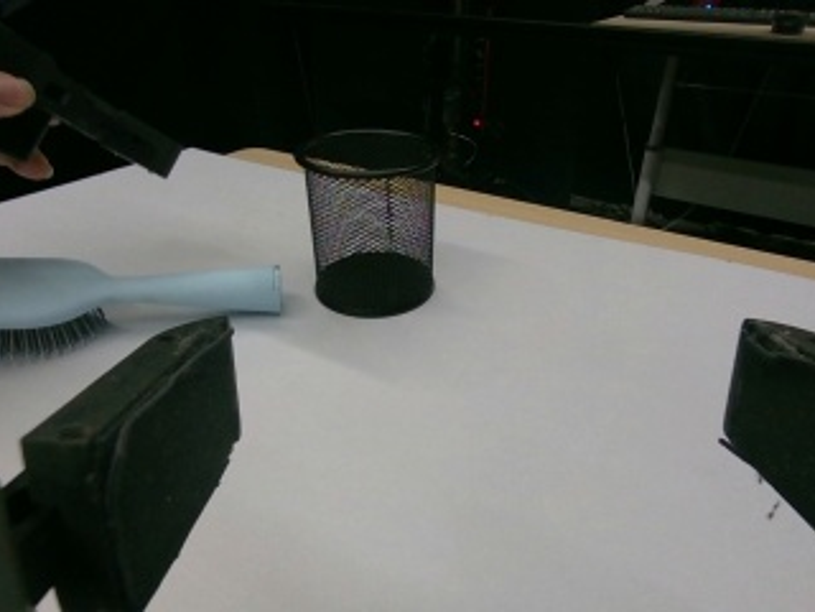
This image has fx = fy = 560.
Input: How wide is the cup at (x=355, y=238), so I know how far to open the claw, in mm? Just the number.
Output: 73
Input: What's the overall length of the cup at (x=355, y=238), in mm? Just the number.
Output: 126
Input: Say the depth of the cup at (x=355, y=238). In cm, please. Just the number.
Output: 32.9
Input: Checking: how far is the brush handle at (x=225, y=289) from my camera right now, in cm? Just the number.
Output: 34.0
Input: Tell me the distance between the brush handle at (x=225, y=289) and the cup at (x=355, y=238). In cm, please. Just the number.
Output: 8.8
